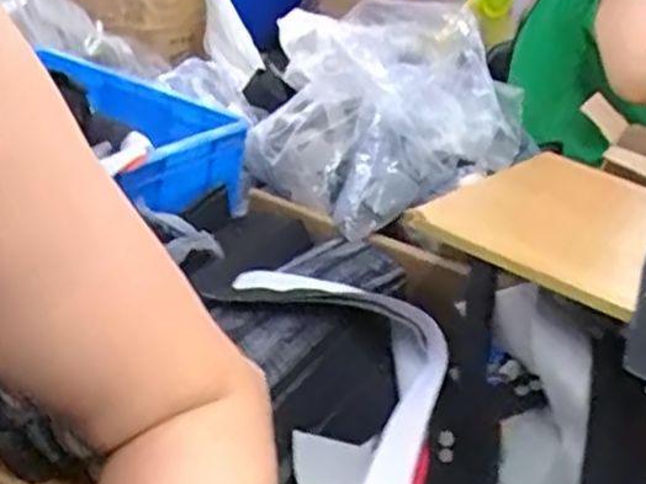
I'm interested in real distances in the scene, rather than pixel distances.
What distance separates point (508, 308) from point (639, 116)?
2.583 ft

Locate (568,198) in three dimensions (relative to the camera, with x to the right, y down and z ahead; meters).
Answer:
(0.257, -0.045, 0.853)

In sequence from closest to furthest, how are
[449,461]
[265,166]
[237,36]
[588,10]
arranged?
1. [449,461]
2. [265,166]
3. [588,10]
4. [237,36]

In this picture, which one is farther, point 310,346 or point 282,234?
point 282,234

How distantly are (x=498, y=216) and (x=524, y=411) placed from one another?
0.245 meters

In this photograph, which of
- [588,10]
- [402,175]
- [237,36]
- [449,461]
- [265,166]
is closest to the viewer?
[449,461]

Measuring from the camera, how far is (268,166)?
39.75 inches

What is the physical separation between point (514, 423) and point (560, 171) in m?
0.396

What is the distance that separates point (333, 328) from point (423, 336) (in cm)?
7.4

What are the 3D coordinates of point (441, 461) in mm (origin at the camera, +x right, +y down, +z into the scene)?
(93, 172, 647)

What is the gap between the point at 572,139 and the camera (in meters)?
1.195

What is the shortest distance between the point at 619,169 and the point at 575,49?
344 millimetres

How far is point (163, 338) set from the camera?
333 mm

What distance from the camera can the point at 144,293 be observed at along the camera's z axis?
1.078ft

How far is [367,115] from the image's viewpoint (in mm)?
967

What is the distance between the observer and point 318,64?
237.2 cm

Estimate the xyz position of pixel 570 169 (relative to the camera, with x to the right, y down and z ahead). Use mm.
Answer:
(288, -85, 951)

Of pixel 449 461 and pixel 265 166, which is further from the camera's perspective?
pixel 265 166

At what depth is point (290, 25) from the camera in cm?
266.5

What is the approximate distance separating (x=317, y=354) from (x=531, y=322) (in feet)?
0.577

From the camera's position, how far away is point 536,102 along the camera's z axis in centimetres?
130.7

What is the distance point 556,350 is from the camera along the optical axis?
0.636m

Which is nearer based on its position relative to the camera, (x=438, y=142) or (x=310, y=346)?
(x=310, y=346)
